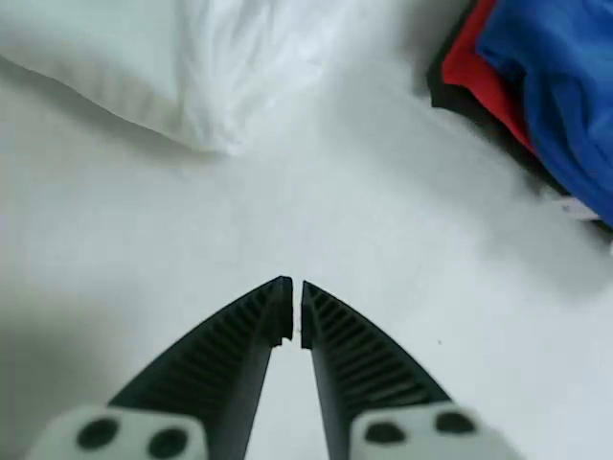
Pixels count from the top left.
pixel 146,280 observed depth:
0.18 metres
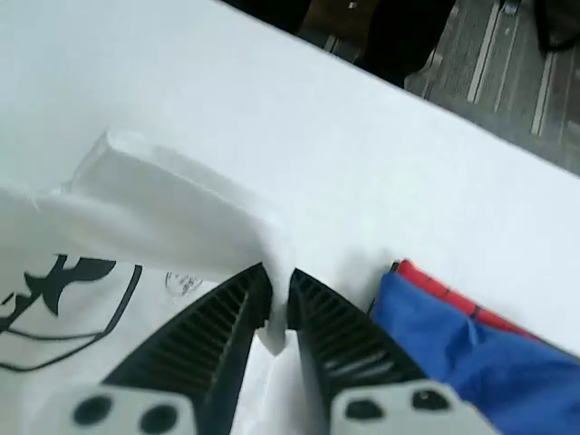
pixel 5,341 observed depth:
0.24 metres
